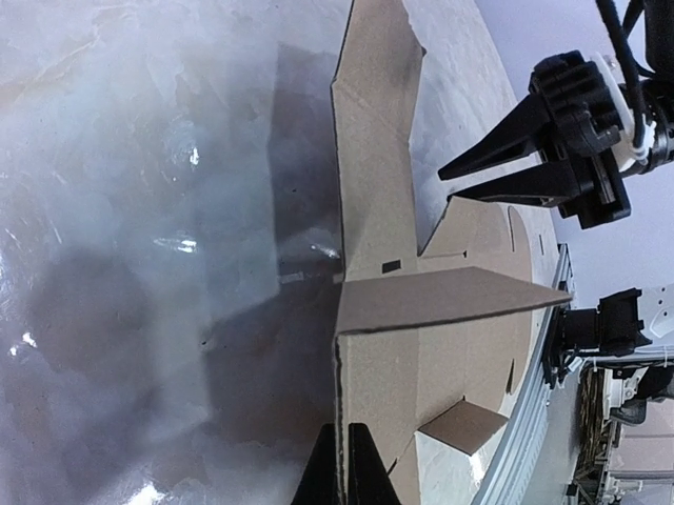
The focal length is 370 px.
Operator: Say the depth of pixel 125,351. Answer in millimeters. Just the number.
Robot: 103
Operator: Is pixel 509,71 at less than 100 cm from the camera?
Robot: yep
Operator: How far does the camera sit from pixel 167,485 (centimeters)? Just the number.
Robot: 10.3
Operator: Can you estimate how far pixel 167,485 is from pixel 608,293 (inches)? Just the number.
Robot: 32.1
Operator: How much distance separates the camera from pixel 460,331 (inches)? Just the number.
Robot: 10.0
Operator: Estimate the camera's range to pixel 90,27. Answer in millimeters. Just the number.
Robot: 98
